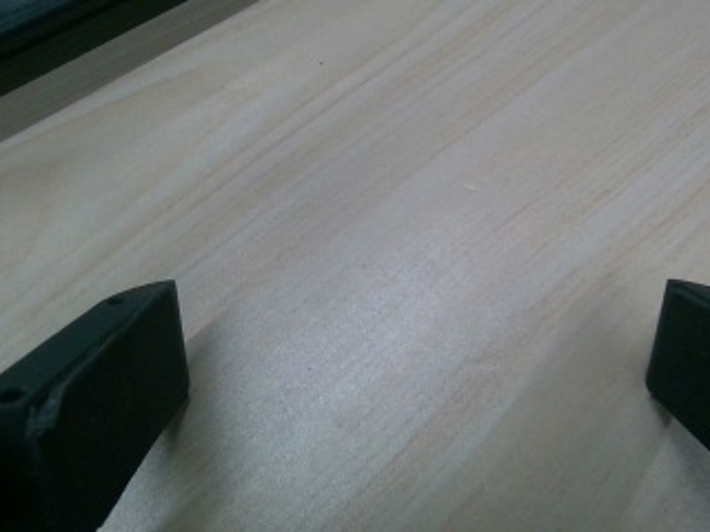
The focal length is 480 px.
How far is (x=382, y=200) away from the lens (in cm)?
13.3

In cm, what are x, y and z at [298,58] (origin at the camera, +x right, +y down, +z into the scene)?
(-1.9, -6.9, 16.0)

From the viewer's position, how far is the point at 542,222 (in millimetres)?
130

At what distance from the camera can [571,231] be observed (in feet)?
0.423

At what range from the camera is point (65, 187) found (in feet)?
0.466

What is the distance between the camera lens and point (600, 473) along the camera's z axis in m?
0.101

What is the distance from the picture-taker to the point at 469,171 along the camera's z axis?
139 millimetres

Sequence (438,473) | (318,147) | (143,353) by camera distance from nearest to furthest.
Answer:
(143,353) → (438,473) → (318,147)

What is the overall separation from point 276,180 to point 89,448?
3.63 inches

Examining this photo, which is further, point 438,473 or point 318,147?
point 318,147

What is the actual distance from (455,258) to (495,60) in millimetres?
79

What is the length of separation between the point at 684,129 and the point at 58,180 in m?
0.189

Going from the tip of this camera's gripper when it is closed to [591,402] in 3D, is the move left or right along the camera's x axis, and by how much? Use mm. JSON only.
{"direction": "right", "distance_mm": 41}

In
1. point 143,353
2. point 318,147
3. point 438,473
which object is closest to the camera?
point 143,353

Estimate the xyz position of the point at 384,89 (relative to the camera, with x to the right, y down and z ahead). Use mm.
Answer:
(10, -57, 155)

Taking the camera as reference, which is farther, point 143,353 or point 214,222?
point 214,222

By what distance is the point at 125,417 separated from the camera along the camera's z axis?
0.070 m

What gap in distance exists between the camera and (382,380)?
112 millimetres

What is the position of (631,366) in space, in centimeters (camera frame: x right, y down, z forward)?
(6.5, 2.4, 11.1)

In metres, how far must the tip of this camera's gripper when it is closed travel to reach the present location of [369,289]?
0.014

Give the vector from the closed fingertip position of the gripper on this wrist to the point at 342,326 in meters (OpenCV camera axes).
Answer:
(-0.016, 0.007, 0.004)

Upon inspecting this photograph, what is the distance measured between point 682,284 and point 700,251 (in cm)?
5.3

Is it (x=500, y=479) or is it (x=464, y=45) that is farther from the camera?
(x=464, y=45)

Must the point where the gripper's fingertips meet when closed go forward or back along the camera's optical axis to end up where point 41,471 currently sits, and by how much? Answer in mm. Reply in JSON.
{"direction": "back", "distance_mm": 60}

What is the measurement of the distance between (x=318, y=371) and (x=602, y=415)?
2.58 inches

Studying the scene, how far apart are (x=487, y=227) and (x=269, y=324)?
2.49 inches

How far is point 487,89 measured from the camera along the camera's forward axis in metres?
0.155
